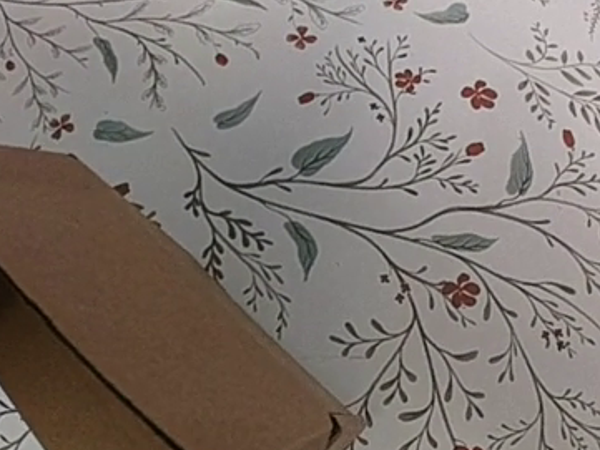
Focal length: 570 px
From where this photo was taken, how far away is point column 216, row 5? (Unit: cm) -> 29.1 cm.
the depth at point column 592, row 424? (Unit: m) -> Estimated at 0.215 m.
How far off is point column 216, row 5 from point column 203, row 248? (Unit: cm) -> Just about 13.6 cm.
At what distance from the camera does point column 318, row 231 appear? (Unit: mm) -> It's roughly 249 mm from the lens.
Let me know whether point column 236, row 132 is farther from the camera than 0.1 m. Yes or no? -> yes
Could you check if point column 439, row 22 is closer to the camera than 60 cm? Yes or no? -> yes
